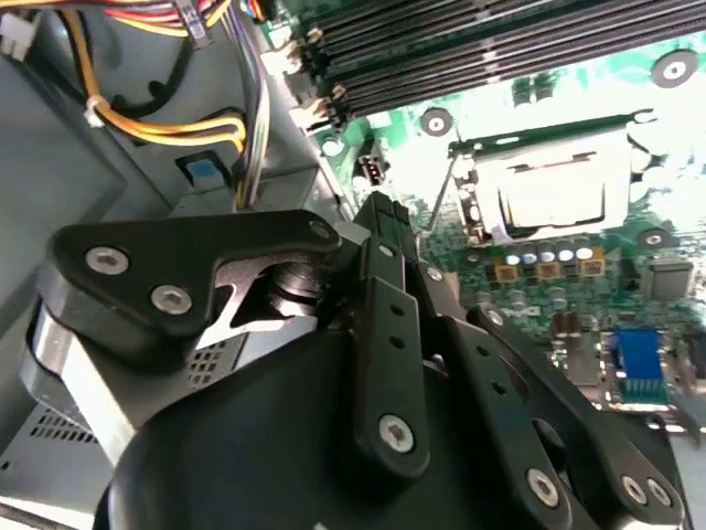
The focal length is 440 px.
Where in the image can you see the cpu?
(552, 190)

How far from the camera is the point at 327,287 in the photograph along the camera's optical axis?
11.6 centimetres

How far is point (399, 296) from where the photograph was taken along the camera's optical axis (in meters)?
0.100

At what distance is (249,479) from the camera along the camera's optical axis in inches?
2.22

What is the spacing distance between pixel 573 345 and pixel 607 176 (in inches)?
4.26

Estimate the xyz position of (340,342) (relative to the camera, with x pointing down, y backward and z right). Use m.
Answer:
(0.016, -0.088, -0.002)

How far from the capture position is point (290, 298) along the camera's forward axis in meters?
0.113

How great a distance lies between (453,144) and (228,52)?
97 mm

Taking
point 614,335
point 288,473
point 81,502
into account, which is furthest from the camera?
point 614,335

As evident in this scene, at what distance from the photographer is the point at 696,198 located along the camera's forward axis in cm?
16.5

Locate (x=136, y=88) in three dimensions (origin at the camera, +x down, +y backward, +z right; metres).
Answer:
(-0.077, -0.192, -0.096)

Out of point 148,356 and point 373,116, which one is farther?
point 373,116

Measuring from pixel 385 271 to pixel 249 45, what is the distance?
0.096 m

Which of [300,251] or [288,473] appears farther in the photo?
[300,251]

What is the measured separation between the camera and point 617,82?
0.140 metres

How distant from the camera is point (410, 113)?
0.539 ft

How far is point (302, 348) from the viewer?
0.270ft

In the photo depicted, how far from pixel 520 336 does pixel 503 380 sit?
34 millimetres
